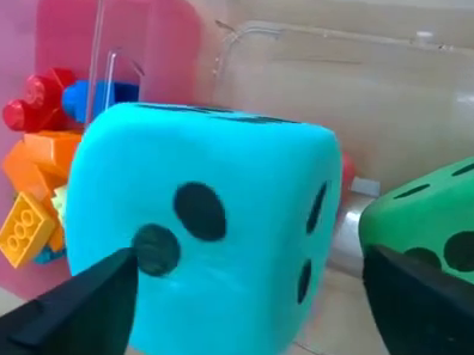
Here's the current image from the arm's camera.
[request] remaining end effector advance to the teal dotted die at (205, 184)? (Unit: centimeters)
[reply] Close to 0.7 cm.
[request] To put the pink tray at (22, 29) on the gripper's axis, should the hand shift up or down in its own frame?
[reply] In the gripper's own frame, pointing straight at the pink tray at (22, 29) requires the gripper to move up.
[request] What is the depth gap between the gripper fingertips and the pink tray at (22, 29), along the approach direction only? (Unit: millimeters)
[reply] The pink tray at (22, 29) is 276 mm ahead.
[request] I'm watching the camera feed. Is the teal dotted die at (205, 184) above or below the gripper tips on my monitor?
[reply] In the image, the teal dotted die at (205, 184) is above the gripper tips.
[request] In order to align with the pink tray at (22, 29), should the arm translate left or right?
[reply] My answer: left.
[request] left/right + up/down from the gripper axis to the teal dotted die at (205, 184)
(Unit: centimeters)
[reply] Move the gripper 1.6 cm left and 2.3 cm up.
